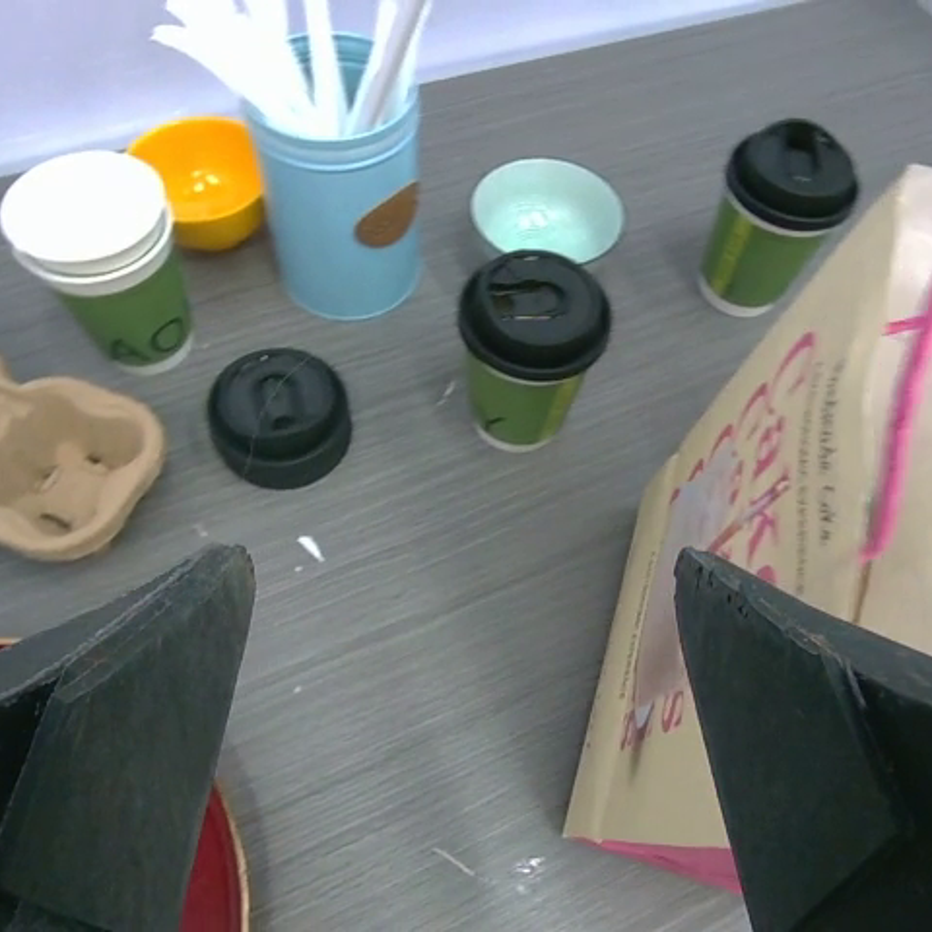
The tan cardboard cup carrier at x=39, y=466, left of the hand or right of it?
left
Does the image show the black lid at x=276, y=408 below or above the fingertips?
above
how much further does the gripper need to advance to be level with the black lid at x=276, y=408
0.250 metres
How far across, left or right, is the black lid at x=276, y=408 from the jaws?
left by 0.120 metres
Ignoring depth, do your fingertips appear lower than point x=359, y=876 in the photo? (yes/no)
no
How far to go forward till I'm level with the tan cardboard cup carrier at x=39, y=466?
0.216 metres
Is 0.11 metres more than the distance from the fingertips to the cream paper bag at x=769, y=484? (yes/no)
no
